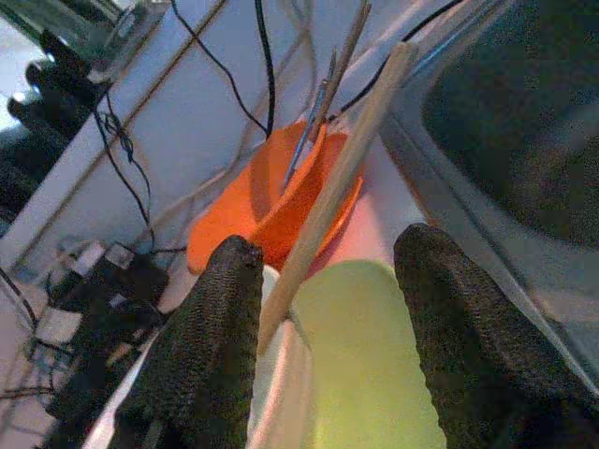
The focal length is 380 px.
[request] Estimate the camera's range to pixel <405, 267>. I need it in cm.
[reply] I'd say 9.7 centimetres.
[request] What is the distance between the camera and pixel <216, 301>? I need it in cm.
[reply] I'd estimate 7.2 centimetres.
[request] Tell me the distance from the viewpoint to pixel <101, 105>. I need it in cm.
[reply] The depth is 46.8 centimetres.
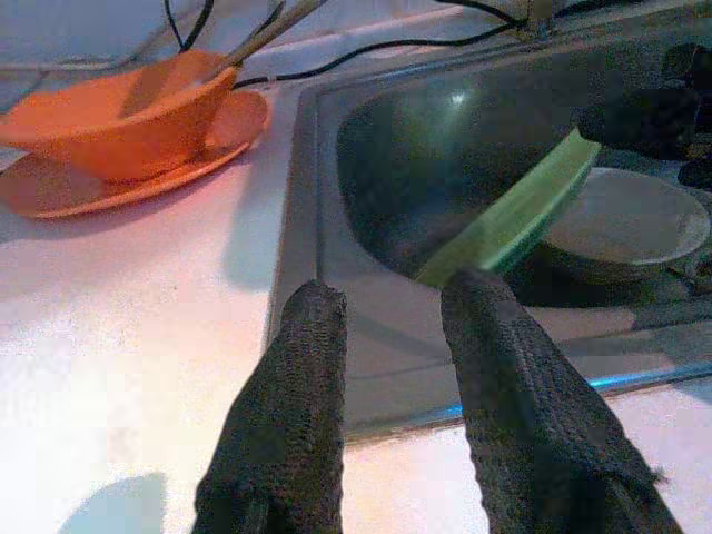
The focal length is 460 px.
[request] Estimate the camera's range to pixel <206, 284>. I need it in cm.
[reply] I'd say 23.1 centimetres.
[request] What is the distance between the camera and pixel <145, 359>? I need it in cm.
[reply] I'd estimate 19.3 centimetres.
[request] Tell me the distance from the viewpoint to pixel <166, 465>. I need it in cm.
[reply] The depth is 15.6 centimetres.
